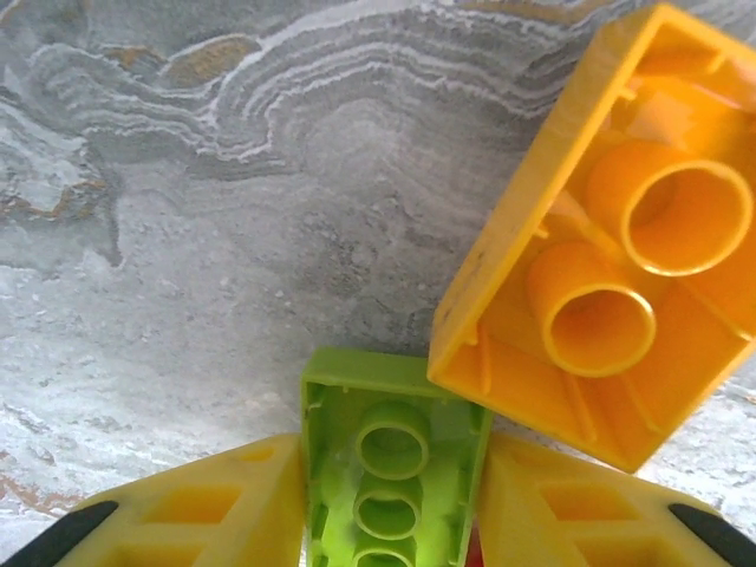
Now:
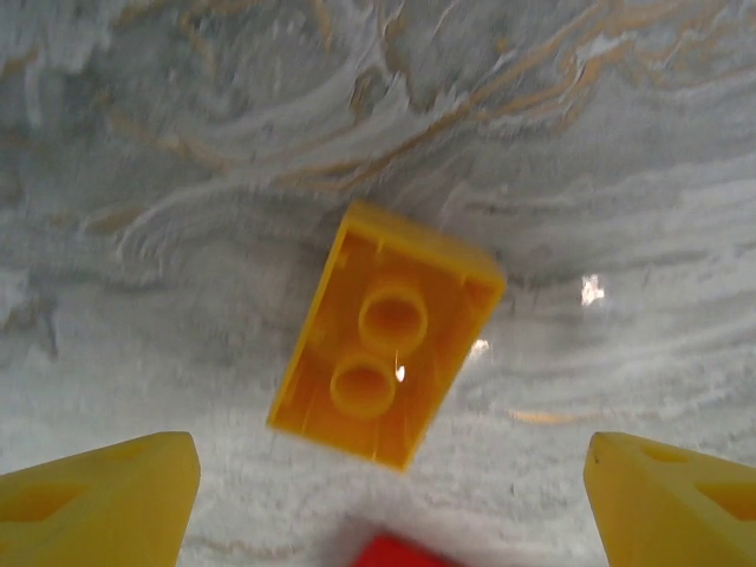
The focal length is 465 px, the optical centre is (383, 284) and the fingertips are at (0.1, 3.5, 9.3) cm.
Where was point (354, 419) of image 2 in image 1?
[574, 376]
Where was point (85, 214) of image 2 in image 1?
[169, 49]
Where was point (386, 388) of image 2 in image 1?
[638, 329]
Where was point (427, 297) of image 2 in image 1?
[746, 171]
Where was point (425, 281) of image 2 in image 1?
[744, 149]
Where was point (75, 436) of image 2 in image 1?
[134, 370]
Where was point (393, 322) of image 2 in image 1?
[671, 218]
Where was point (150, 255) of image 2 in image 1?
[257, 118]
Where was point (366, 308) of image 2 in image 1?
[639, 198]
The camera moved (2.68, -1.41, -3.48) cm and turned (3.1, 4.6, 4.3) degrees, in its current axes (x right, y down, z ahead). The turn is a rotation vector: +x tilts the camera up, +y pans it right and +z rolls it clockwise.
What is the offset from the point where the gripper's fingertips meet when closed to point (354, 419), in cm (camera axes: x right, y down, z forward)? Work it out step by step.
Same point in image 1: (574, 376)
Lens distortion: small
Without the rotation = (574, 376) rotated by (-3.1, -4.6, -4.3) degrees = (541, 386)
Parallax in x = 541 − 354 = 187 px
Pixels from centre = 541 − 383 = 158 px
Depth = (focal length × move right − pixels from centre × move ahead) / parallax = (465 × 2.68 − 158 × (-3.48)) / 187 = (1246.2 − (-549.84)) / 187 = 1796.04 / 187 = 9.6 cm
Right of the camera = (x − centre x) × depth / focal length = (354 − 383) × 9.6 / 465 = -0.6 cm
Down from the camera = (y − centre y) × depth / focal length = (419 − 284) × 9.6 / 465 = 2.8 cm
Offset = (right, down, depth) − fingertips = (-0.6, 2.8, 9.6) − (0.1, 3.5, 9.3) = (-0.7, -0.7, 0.3) cm
Between the fingers? maybe
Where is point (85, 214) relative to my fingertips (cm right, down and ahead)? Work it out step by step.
Same point in image 1: (169, 49)
Lens distortion: small
Without the rotation = (169, 49) rotated by (-3.1, -4.6, -4.3) degrees = (111, 89)
Parallax in y = 89 − 214 = -125 px
Pixels from centre = 89 − 284 = -195 px
Depth = (focal length × move down − pixels from centre × move ahead) / parallax = (465 × (-1.41) − (-195) × (-3.48)) / (-125) = (-655.65 − 678.6) / (-125) = -1334.25 / (-125) = 10.7 cm
Right of the camera = (x − centre x) × depth / focal length = (85 − 383) × 10.7 / 465 = -6.9 cm
Down from the camera = (y − centre y) × depth / focal length = (214 − 284) × 10.7 / 465 = -1.6 cm
Offset = (right, down, depth) − fingertips = (-6.9, -1.6, 10.7) − (0.1, 3.5, 9.3) = (-7.0, -5.1, 1.4) cm
Between the fingers? no
